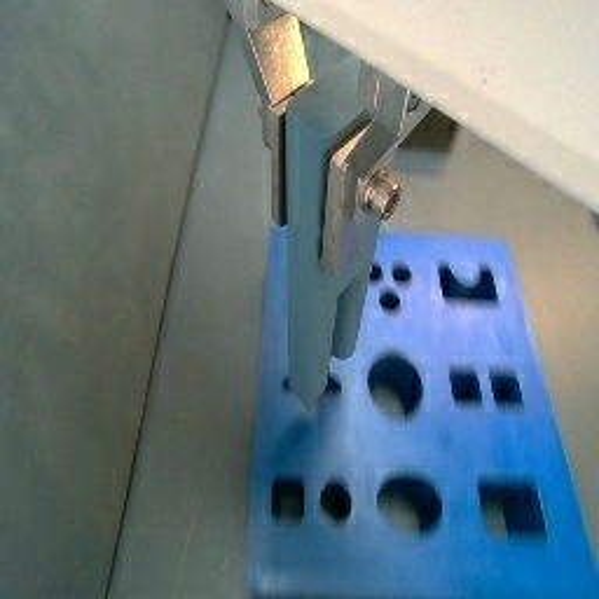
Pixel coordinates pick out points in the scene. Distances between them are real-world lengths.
**Question:** Find the distance between point column 324, row 398 and point column 349, row 401. Roughly is fine. Don't use digits.
**Answer:** Two centimetres.

**Question:** Find the distance between point column 253, row 113 and point column 260, row 375. Roughly is fine. Don't use digits.
**Answer:** Thirty-two centimetres.

**Question:** Find the distance between point column 19, row 527 and point column 221, row 565. Roughly is fine. Don't use digits.
**Answer:** Thirteen centimetres.

